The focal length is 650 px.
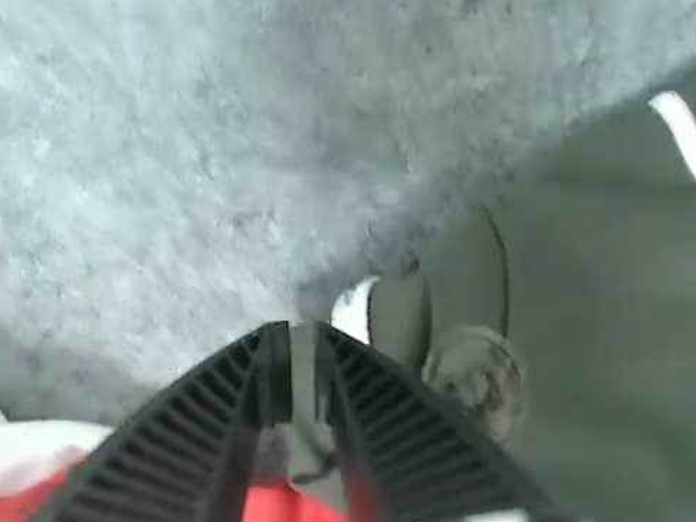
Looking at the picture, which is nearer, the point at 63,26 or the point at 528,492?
the point at 528,492

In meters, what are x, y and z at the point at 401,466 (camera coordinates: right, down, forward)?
(0.007, 0.029, 0.092)

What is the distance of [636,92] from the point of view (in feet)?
0.529

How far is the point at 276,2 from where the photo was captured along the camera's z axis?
15.9 cm

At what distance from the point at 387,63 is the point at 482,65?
2.4cm

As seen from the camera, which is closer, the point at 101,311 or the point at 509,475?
the point at 509,475

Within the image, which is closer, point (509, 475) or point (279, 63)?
point (509, 475)

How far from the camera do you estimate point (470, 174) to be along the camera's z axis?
0.549ft

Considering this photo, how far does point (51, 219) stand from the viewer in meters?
0.173

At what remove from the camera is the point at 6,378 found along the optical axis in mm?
183

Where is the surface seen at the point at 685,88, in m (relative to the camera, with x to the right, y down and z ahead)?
(0.082, -0.042, 0.160)

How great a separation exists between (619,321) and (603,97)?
0.058 metres

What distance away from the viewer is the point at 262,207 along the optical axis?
0.171 meters

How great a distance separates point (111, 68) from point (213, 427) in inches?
4.15

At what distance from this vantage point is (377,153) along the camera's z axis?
167 millimetres

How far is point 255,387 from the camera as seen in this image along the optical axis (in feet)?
0.389

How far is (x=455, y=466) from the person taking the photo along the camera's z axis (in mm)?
92

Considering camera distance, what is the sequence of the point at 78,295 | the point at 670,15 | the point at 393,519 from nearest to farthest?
the point at 393,519 < the point at 670,15 < the point at 78,295

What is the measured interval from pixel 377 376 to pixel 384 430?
0.64 inches

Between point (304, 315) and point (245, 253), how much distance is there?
0.023m

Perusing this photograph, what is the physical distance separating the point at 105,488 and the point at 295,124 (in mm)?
104

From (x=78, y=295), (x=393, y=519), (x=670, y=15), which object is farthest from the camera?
(x=78, y=295)

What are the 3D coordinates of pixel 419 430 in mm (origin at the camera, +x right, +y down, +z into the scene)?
(11, 25, 100)
